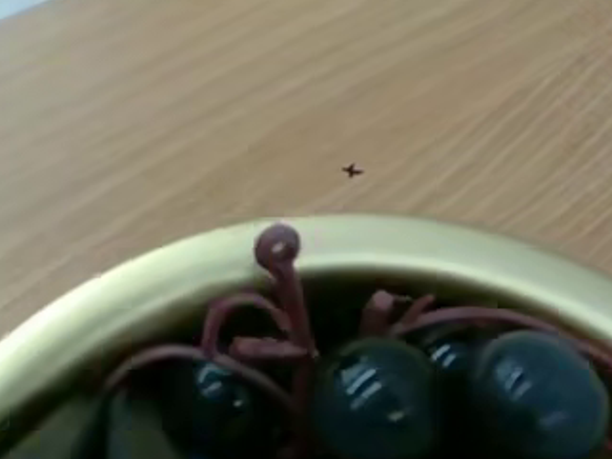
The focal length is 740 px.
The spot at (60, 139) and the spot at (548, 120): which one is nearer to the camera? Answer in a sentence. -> Between the spot at (60, 139) and the spot at (548, 120), the one that comes first in depth is the spot at (60, 139).
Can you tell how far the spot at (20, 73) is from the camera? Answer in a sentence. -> From the lens, the spot at (20, 73) is about 209 mm away.
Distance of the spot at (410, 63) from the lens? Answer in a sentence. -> The spot at (410, 63) has a depth from the camera of 233 mm.
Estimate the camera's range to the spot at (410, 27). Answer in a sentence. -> The distance from the camera to the spot at (410, 27) is 240 mm.
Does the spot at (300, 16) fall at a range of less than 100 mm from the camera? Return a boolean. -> False
